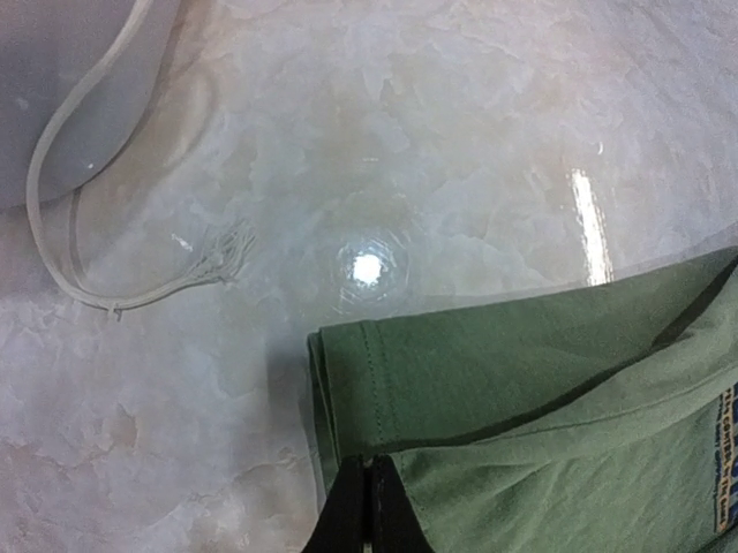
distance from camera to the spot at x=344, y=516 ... 2.6in
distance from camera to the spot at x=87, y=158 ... 5.6in
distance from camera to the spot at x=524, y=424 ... 5.6in
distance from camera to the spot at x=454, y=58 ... 7.4in
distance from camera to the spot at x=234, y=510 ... 5.7in
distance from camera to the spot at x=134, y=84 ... 5.7in
